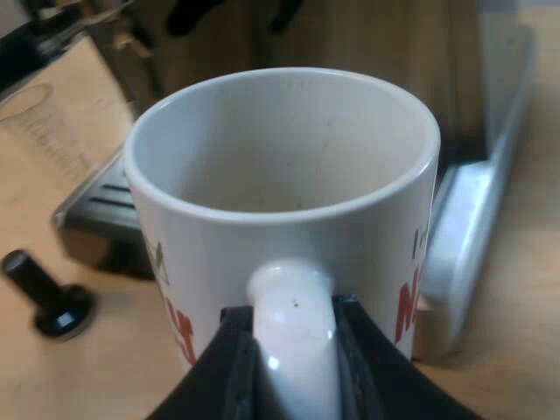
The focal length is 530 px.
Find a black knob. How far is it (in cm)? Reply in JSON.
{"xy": [65, 308], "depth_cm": 40.9}
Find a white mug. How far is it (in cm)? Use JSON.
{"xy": [283, 181], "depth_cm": 19.0}
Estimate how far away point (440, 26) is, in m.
0.300
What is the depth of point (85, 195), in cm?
44.0
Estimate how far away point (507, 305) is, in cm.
33.1
